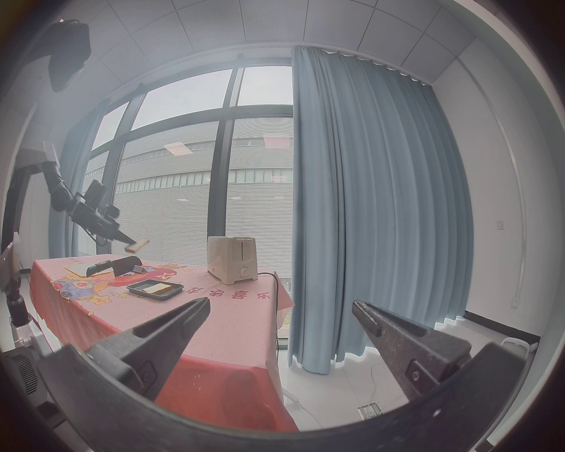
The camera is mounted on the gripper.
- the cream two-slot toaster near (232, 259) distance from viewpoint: 24.9 cm.
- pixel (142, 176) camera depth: 72.5 cm.
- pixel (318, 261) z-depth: 43.4 cm.
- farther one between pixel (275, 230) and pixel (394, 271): Pixel (275, 230).
